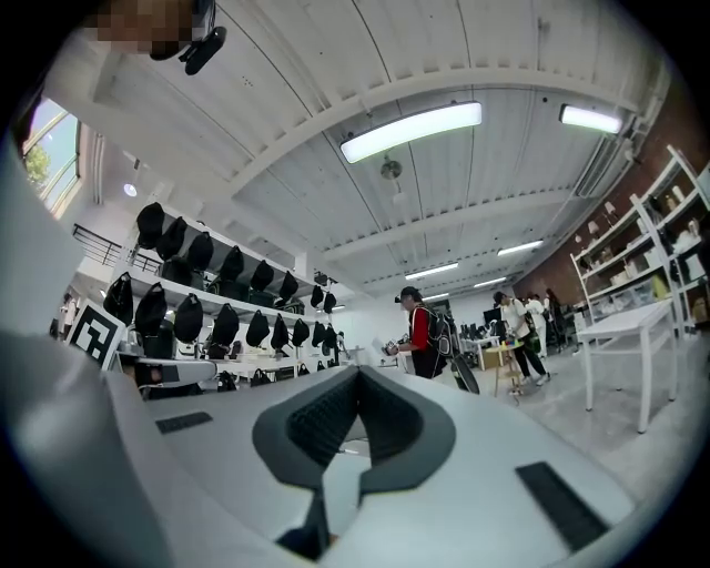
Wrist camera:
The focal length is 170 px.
Work out how much farther the surface at x=486, y=252 lies from the camera than the surface at x=428, y=148 does. Measure in m. -> 2.20 m
Pick the nearer of the surface at x=487, y=209 and the surface at x=398, y=158. -> the surface at x=398, y=158
which one closer to camera, the surface at x=276, y=333 or the surface at x=413, y=232? -> the surface at x=276, y=333
How far away from the viewer does the surface at x=412, y=250 sit? Measure in m. -> 3.33 m
So how far is the surface at x=413, y=232 from the surface at x=428, y=148? Measure in m. -> 1.29 m
Kindly provide the distance between the surface at x=487, y=209 and the surface at x=398, y=158. Measure in m. -> 1.69 m
